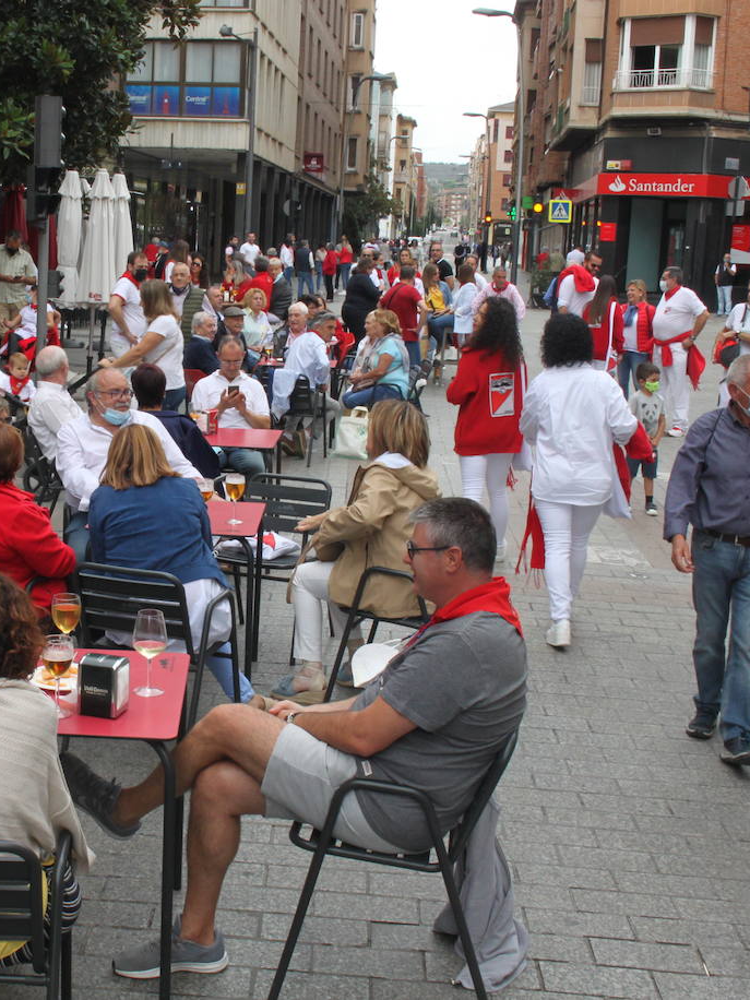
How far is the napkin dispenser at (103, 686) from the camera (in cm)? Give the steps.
Opposite edges: (103, 653), (103, 718)
Actual size ≈ 18.9 cm
Apparent size = 718 − 653 = 65 px
Focal length ≈ 1390 px
Distance from the camera = focal length × actual size / apparent size = 1390 × 18.9 / 65 = 404.2 cm
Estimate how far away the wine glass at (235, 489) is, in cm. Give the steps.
Opposite edges: (235, 472), (235, 502)
Actual size ≈ 15.9 cm
Apparent size = 502 − 472 = 30 px
Distance from the camera = focal length × actual size / apparent size = 1390 × 15.9 / 30 = 736.7 cm
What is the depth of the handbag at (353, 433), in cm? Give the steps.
Opposite edges: (353, 407), (352, 459)
Actual size ≈ 35.7 cm
Apparent size = √((353 − 352)² + (459 − 407)²) = 52 px
Distance from the camera = focal length × actual size / apparent size = 1390 × 35.7 / 52 = 954.3 cm
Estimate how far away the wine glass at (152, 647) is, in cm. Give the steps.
Opposite edges: (149, 608), (149, 697)
Actual size ≈ 28.7 cm
Apparent size = 697 − 608 = 89 px
Distance from the camera = focal length × actual size / apparent size = 1390 × 28.7 / 89 = 448.2 cm
